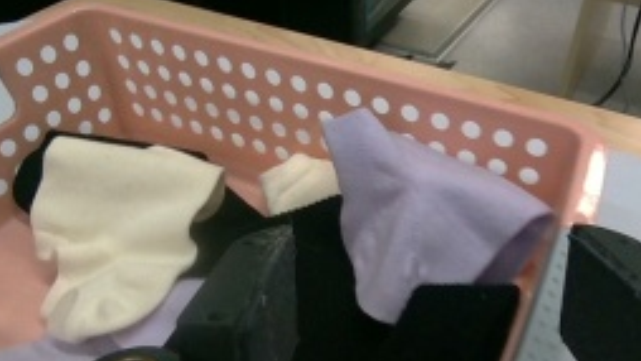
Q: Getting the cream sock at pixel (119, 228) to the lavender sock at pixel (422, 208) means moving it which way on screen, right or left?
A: Right.
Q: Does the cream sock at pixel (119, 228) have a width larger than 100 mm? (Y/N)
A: N.
